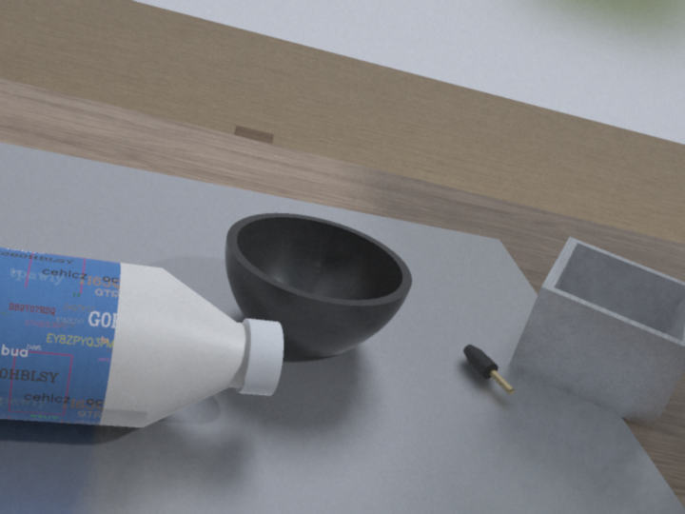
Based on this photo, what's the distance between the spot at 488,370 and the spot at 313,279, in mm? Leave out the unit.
106
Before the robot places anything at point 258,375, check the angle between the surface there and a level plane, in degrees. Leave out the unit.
85
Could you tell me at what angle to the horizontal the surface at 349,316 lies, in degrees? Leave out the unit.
82
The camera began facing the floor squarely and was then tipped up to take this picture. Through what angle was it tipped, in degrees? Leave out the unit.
66
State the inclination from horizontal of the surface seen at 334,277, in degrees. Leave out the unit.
60
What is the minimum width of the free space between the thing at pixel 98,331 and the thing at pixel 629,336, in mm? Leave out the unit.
156
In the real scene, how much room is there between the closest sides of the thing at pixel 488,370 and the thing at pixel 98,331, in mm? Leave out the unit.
131
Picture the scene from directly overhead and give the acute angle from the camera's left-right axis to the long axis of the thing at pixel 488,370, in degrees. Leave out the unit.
61
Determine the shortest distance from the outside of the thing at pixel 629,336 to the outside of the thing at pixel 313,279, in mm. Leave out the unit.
69
